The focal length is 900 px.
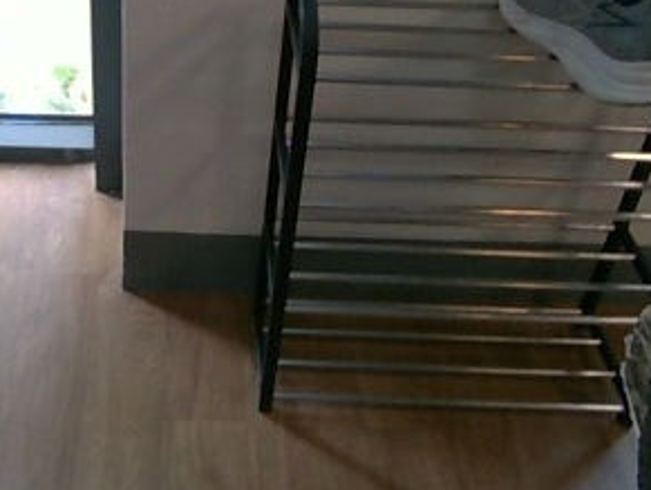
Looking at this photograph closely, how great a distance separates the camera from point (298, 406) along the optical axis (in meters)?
1.09

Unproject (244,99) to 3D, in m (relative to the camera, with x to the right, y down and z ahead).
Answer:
(-0.094, -0.169, 1.031)

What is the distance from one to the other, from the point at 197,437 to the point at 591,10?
2.015ft

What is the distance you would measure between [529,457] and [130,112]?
1.959ft

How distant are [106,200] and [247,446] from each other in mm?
524

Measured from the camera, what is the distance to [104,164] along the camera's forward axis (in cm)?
140.6

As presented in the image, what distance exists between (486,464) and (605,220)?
0.37 m

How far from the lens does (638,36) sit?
32.31 inches

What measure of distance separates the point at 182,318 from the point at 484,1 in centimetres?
55.1

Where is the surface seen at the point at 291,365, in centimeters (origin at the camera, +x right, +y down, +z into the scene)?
(-4.4, 14.6, 112.8)

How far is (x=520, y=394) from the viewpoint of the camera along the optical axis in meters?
1.15

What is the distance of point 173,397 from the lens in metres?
1.08

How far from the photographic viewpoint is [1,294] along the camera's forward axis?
1.18 meters

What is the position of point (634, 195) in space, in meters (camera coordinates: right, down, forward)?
(0.384, -0.066, 1.203)

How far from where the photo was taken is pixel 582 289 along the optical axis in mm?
1259

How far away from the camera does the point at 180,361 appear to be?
1.12m

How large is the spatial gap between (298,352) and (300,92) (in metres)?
0.43

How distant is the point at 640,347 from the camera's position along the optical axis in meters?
0.11
